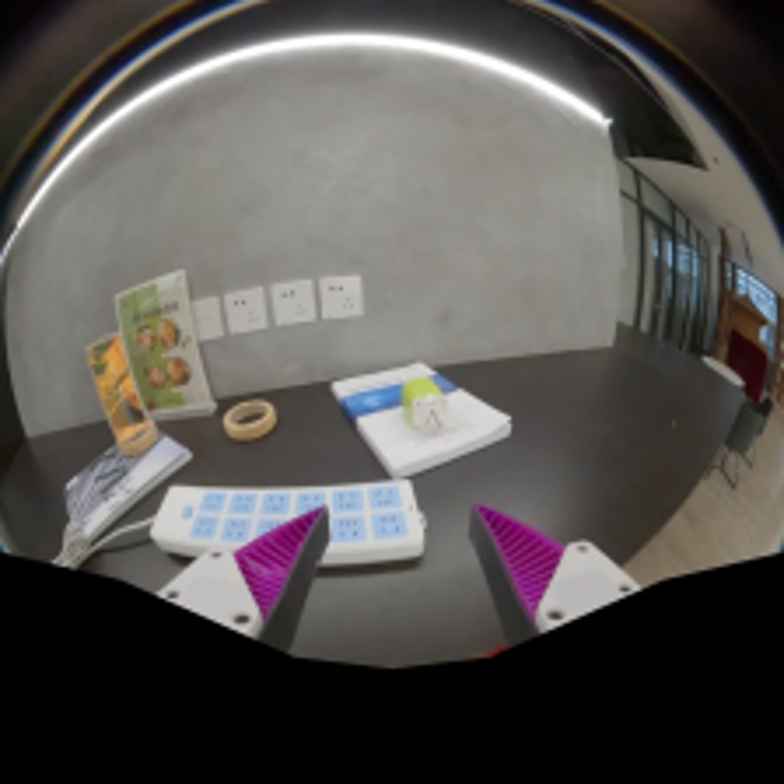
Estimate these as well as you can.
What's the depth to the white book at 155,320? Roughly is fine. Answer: 47 centimetres
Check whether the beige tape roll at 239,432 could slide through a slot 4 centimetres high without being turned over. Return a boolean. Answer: true
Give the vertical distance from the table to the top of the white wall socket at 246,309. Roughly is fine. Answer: 22 centimetres
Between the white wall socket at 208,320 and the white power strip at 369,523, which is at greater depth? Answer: the white wall socket
